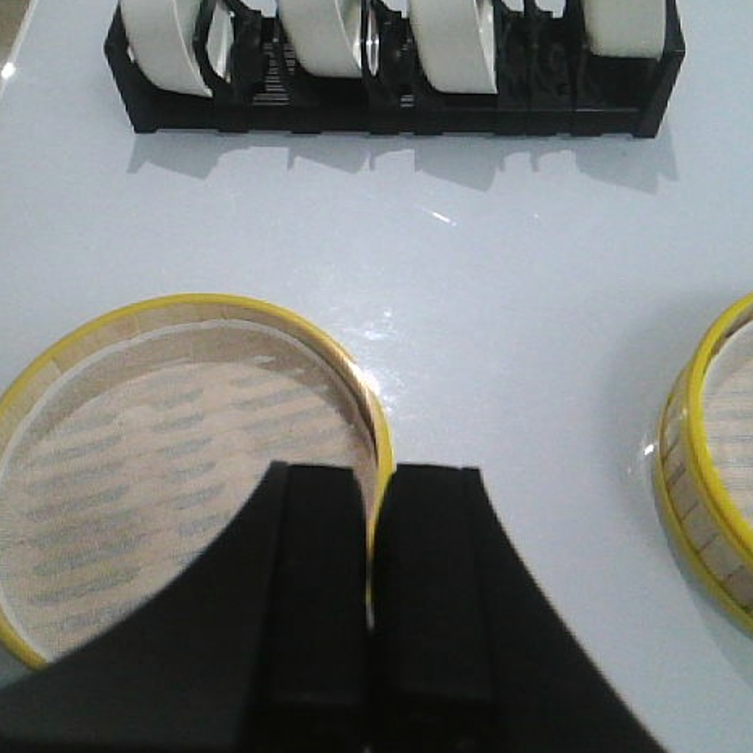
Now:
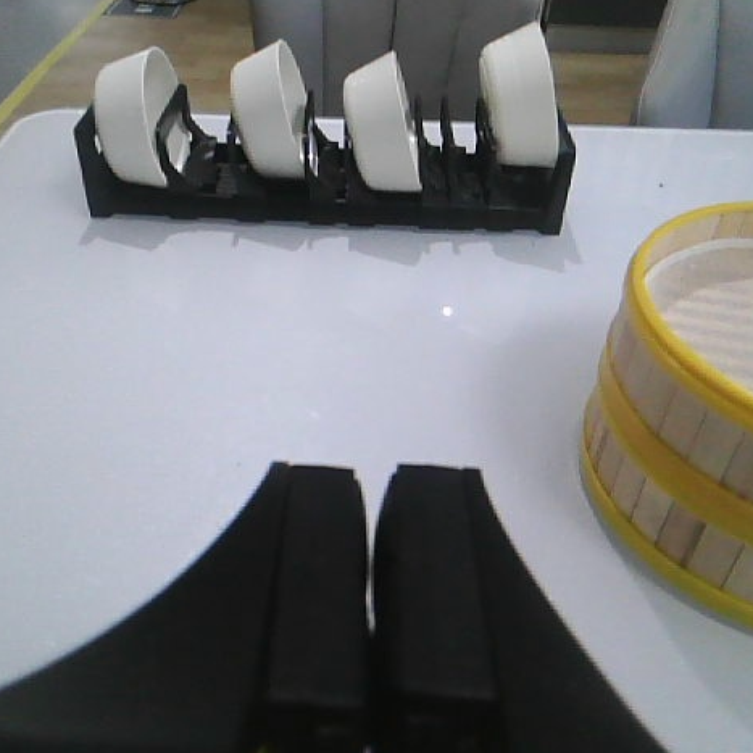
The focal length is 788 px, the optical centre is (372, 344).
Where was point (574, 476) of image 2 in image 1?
[645, 479]
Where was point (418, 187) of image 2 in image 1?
[492, 90]
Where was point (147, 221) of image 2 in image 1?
[194, 134]
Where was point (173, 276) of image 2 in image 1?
[227, 214]
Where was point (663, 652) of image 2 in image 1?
[715, 688]
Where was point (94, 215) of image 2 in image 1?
[138, 130]
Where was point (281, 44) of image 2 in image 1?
out of view
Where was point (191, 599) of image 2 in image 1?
on the gripper
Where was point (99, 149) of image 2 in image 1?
[132, 58]
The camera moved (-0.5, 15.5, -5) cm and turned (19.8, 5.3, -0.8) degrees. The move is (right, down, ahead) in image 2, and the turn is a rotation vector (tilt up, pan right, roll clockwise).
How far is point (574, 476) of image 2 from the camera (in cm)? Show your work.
Same point in image 1: (645, 479)
Lens distortion: small
With the camera's turn undone = (645, 479) rotated by (-19.8, -5.3, 0.8) degrees = (591, 785)
Parallax in y = 785 - 476 = 309 px
Pixels from centre = 785 - 344 = 441 px
Depth = (focal length * move down - pixels from centre * move ahead) / parallax = (788 * 15.5 - 441 * (-5)) / 309 = (12214 - (-2205)) / 309 = 14419 / 309 = 46.7 cm
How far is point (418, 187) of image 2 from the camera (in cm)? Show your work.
Same point in image 1: (492, 90)
Lens distortion: small
With the camera's turn undone = (492, 90) rotated by (-19.8, -5.3, 0.8) degrees = (415, 373)
Parallax in y = 373 - 187 = 186 px
Pixels from centre = 373 - 344 = 29 px
Depth = (focal length * move down - pixels from centre * move ahead) / parallax = (788 * 15.5 - 29 * (-5)) / 186 = (12214 - (-145)) / 186 = 12359 / 186 = 66.4 cm
